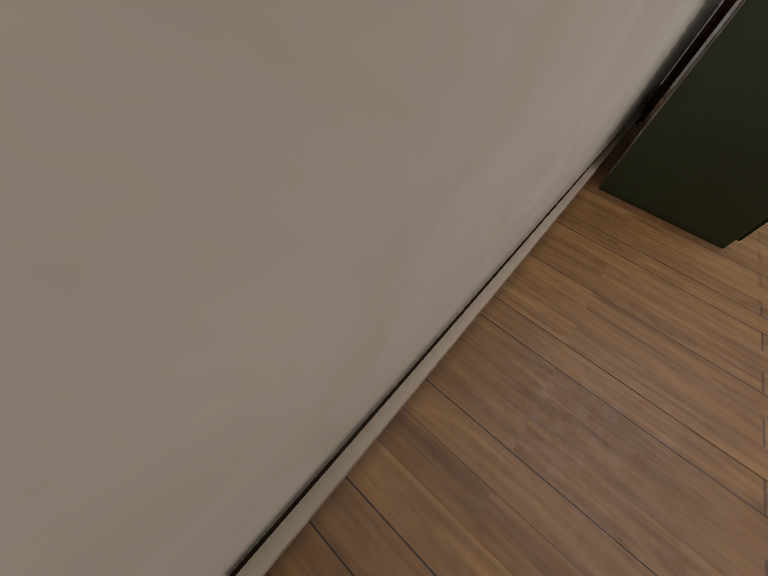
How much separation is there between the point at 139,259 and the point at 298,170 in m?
0.075

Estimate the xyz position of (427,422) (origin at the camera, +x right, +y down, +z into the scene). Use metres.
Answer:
(0.139, 0.430, 0.969)

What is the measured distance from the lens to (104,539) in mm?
207

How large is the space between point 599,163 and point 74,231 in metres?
2.660

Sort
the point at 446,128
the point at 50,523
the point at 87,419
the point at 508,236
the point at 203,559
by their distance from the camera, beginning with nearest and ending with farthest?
the point at 87,419
the point at 50,523
the point at 446,128
the point at 203,559
the point at 508,236

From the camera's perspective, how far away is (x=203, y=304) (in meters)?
0.149

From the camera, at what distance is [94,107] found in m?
0.080

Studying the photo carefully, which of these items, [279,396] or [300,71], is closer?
[300,71]

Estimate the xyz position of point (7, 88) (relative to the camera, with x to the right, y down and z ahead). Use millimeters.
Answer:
(-84, -44, 67)

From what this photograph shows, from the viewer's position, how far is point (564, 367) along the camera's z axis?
116.0 centimetres

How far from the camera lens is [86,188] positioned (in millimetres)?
88

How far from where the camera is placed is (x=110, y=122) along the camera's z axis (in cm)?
8.4

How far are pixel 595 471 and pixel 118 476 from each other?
1212mm

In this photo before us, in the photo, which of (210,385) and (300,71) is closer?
(300,71)

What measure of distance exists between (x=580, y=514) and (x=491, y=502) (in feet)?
0.863

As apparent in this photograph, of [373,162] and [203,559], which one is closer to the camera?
[373,162]

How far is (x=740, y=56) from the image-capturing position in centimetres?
138.8

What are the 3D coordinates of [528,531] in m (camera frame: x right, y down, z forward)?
(0.395, 0.666, 0.829)

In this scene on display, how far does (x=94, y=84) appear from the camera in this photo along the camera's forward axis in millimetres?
77

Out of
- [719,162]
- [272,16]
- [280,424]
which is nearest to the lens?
[272,16]

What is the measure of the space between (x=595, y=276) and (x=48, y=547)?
1825 millimetres

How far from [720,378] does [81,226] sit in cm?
188.0

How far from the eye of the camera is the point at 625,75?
0.832 meters
